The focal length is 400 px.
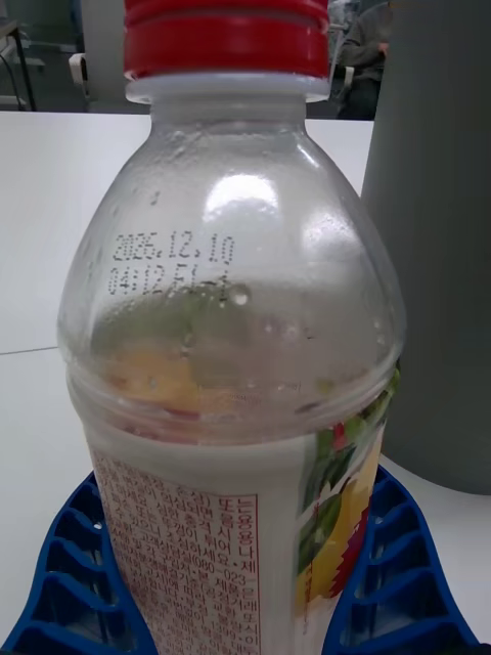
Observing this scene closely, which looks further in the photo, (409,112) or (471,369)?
(471,369)

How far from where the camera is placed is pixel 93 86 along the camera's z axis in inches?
88.95

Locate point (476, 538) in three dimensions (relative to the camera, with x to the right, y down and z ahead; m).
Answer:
(0.119, 0.107, 0.204)

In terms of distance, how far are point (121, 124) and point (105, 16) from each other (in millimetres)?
1945

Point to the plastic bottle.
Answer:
(236, 338)

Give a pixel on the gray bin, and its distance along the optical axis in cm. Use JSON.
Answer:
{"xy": [434, 246], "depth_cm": 15.5}

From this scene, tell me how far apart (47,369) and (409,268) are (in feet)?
0.747

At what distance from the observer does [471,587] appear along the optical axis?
18.7cm

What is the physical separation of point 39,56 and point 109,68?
0.859 m

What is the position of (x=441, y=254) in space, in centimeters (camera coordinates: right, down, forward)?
(7.6, -2.9, 15.4)

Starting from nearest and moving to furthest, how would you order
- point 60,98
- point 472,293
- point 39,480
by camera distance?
point 472,293, point 39,480, point 60,98

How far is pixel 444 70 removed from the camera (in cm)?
12.7

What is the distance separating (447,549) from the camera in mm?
199

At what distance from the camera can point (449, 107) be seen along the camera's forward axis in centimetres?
13.0

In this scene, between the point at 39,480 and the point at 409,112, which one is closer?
the point at 409,112

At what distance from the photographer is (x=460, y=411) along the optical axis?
18.7cm

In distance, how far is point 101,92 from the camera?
7.392 feet

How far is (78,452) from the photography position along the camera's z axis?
22.1 centimetres

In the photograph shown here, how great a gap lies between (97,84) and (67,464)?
260.2 centimetres
